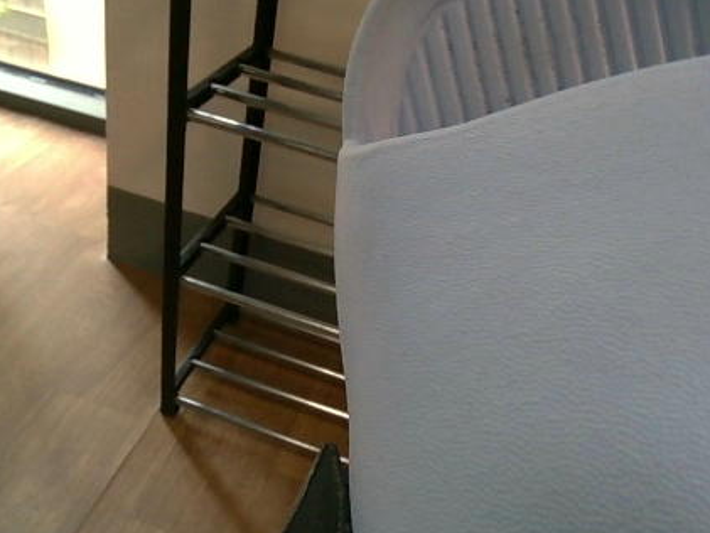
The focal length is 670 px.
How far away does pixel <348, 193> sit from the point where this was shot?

9.3 cm.

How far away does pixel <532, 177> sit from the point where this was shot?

7.8 cm.

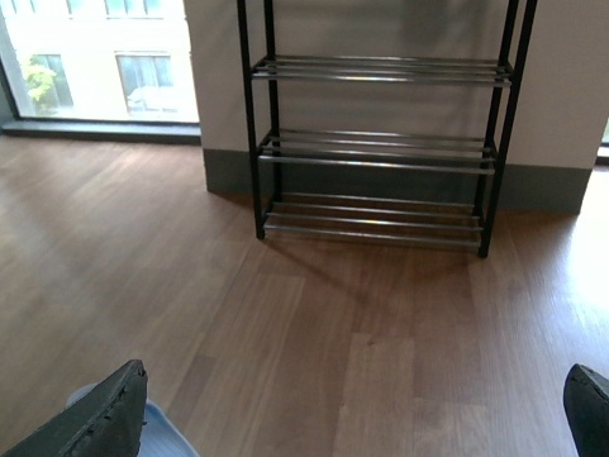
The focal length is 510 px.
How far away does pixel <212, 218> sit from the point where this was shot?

122.7 cm.

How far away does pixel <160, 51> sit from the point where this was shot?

164.8 cm.

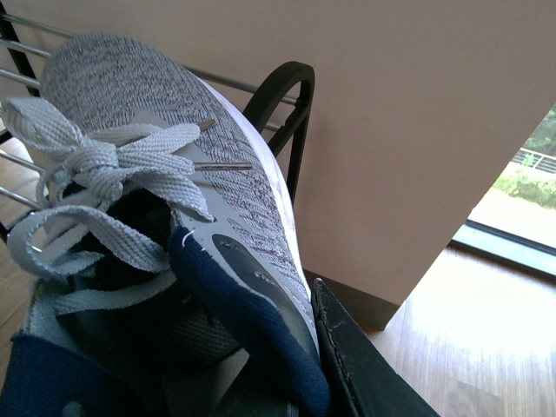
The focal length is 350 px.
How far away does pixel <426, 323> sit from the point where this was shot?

77.9 cm.

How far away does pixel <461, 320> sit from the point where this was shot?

79.8 cm.

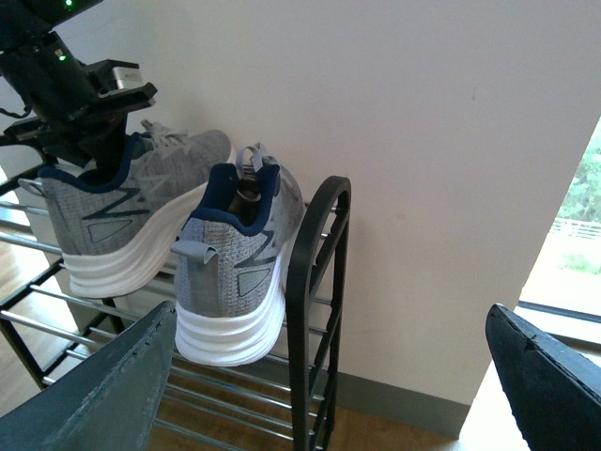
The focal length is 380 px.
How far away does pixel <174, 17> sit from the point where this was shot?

45.8 cm.

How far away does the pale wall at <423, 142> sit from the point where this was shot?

45.5 cm.

